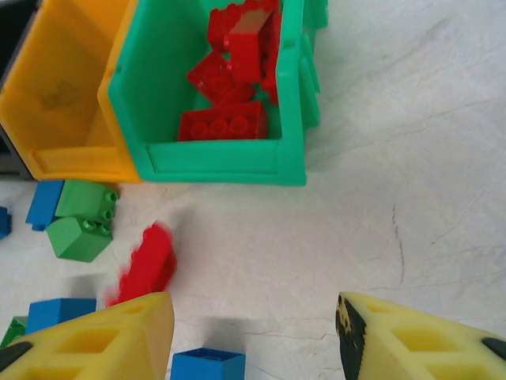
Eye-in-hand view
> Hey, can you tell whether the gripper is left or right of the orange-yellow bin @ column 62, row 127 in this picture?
right
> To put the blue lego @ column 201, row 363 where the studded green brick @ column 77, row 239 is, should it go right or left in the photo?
left
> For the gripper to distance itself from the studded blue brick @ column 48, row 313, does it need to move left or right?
right
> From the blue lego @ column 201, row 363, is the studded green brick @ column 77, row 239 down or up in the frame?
up
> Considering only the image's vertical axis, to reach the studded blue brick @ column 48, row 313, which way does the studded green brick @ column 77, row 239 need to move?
down
